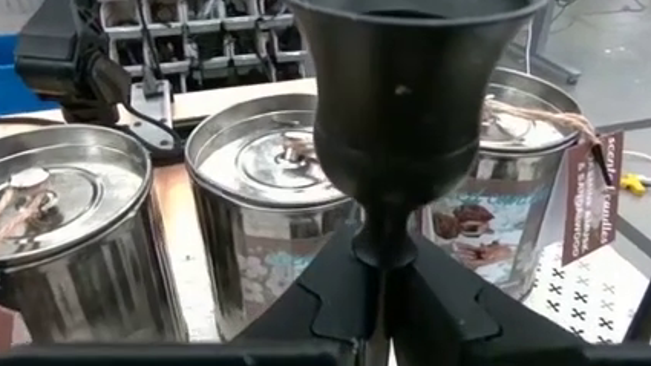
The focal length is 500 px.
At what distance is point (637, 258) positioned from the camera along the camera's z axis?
65.12 inches

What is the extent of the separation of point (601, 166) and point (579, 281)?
8.0 cm

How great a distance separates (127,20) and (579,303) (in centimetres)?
215.5

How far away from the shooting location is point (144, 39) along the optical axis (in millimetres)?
2045

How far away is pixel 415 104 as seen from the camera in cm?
7.0

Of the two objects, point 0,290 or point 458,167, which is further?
point 0,290

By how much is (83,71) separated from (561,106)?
0.435m

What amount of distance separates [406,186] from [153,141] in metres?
0.538

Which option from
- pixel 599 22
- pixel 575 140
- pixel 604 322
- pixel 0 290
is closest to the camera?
pixel 0 290

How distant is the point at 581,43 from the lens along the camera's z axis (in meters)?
3.247

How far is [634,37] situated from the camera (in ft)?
11.019

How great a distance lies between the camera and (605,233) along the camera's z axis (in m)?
0.212

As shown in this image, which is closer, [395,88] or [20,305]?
[395,88]

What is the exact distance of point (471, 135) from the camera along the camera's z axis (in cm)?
7.8

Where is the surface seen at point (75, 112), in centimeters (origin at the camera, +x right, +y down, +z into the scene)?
(-26.1, -7.4, 51.3)

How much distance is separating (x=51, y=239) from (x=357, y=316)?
0.359 feet

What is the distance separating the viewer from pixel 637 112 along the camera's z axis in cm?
247.7

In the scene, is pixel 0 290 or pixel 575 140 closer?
pixel 0 290

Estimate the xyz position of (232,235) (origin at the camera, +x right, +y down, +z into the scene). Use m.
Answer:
(-0.032, 0.018, 0.171)

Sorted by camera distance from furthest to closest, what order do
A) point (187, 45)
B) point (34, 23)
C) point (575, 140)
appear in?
point (187, 45), point (34, 23), point (575, 140)

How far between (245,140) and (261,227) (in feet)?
0.135

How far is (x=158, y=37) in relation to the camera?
2073 mm

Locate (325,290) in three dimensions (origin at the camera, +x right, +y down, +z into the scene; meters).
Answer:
(0.000, 0.016, 0.073)
